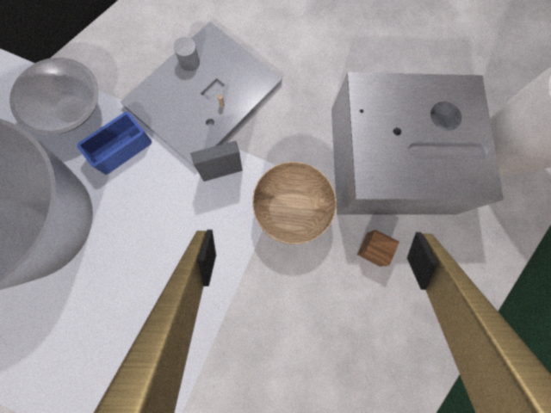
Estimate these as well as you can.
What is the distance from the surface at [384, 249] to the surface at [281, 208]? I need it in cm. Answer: 12 cm
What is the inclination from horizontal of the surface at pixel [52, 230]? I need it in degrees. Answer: 86 degrees
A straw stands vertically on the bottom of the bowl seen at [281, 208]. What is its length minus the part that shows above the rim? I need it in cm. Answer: 4 cm
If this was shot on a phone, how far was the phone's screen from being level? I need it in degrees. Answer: 13 degrees
